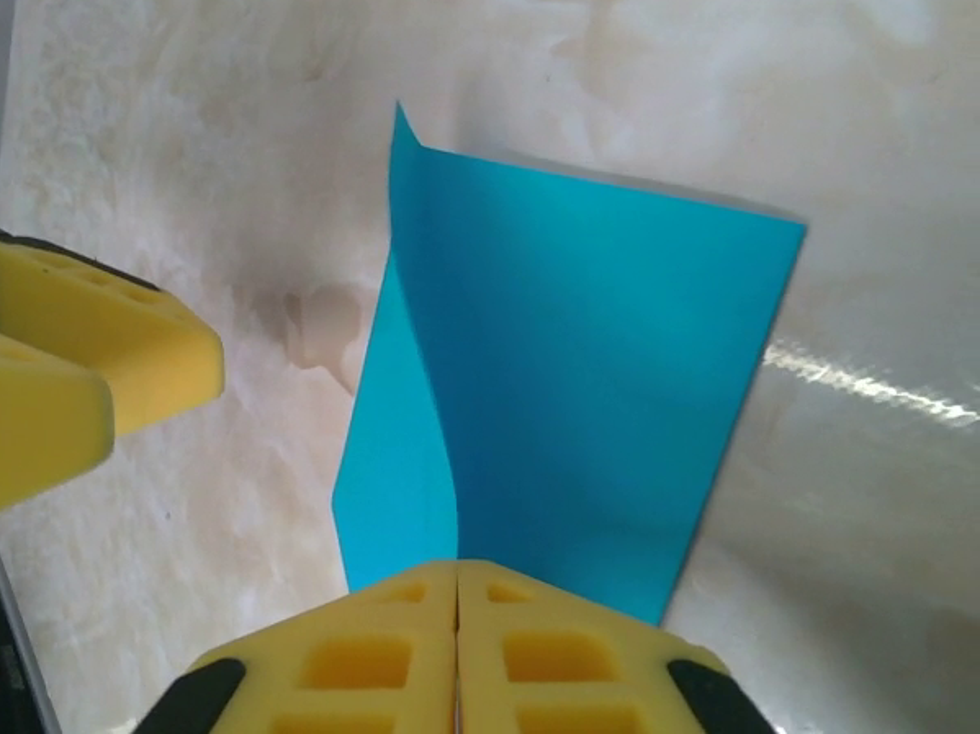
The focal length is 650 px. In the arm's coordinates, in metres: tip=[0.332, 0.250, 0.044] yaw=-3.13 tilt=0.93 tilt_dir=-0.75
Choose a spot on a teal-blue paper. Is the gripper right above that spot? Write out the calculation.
Teal-blue paper: pixel (571, 326)
Going straight down, the gripper lands at: (585, 559)
Offset right in the image ≈ -0.001 m
Offset up in the image ≈ 0.043 m
Image right, in the arm's axes = (cos(yaw), sin(yaw)) = (cos(-3.13), sin(-3.13)) = (-1.000, -0.012)
Image up, in the arm's axes = (-sin(yaw), cos(yaw)) = (0.012, -1.000)
Move = offset right × image right + offset up × image up = -0.001 × (-1.000, -0.012) + 0.043 × (0.012, -1.000) = (0.002, -0.043) m
New position = tip + move = (0.332, 0.250) + (0.002, -0.043) = (0.334, 0.207) m
Distance to move = √(0.002² + (-0.043)²) = 0.043 m
Lined up (within 0.02 m)? 0.043 ≥ 0.02, so no
